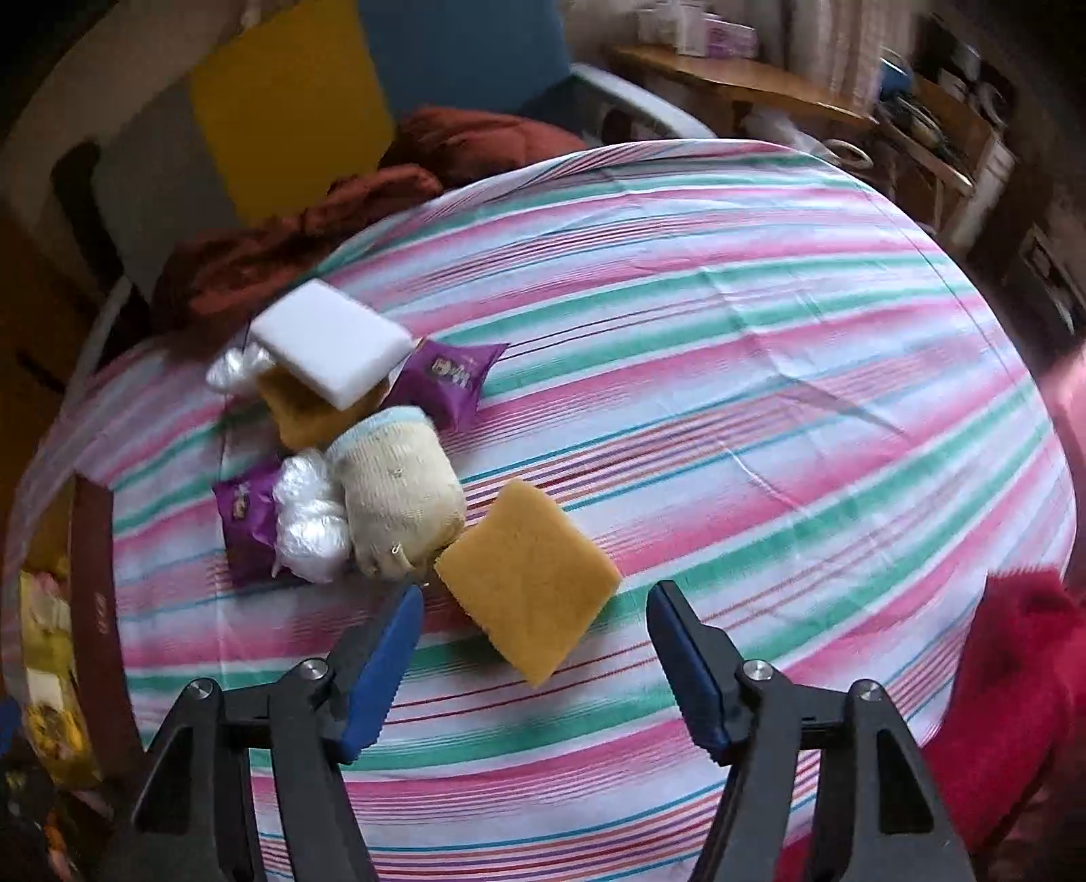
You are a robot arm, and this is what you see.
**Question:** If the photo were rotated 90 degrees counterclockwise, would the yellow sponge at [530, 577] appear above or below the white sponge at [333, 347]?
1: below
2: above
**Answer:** 2

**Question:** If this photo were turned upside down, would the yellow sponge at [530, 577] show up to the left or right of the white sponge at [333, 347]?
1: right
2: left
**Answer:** 2

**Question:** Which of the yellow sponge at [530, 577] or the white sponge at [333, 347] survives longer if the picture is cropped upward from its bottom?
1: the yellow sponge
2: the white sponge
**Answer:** 2

